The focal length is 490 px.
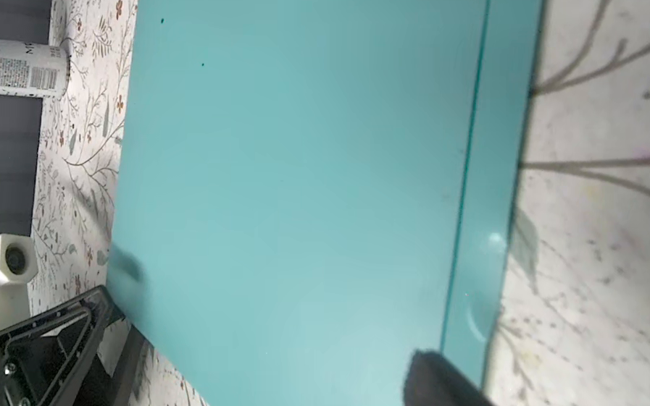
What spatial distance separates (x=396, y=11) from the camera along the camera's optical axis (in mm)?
162

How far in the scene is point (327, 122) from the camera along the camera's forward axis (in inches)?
7.35

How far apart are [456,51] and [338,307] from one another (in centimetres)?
9.2

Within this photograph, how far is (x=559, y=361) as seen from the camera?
14.1 centimetres

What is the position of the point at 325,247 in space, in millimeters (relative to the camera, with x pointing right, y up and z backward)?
(-2, -15, -192)

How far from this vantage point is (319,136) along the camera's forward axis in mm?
190

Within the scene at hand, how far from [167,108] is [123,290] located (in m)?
0.13

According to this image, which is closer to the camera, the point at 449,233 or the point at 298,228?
the point at 449,233

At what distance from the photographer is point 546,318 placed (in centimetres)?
14.2

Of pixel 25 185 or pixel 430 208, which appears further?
pixel 25 185

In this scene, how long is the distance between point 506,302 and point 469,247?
0.048 ft

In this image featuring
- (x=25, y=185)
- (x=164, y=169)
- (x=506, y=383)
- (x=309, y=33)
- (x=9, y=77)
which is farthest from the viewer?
(x=25, y=185)

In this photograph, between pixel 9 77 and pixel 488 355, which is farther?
pixel 9 77

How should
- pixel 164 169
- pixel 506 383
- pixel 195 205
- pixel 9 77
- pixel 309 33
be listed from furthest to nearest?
pixel 9 77, pixel 164 169, pixel 195 205, pixel 309 33, pixel 506 383

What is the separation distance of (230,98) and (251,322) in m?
0.10

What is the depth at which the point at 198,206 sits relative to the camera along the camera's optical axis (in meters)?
0.26

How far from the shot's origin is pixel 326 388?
197 millimetres

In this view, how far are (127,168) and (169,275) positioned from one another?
9.1 centimetres

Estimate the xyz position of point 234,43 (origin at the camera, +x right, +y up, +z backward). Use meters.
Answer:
(-0.044, 0.073, -0.229)

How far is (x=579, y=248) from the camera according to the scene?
13.5cm

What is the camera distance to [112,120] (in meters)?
0.38

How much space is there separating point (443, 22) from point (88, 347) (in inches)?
9.19

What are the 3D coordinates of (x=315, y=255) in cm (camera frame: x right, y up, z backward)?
(-0.5, -1.8, -19.6)
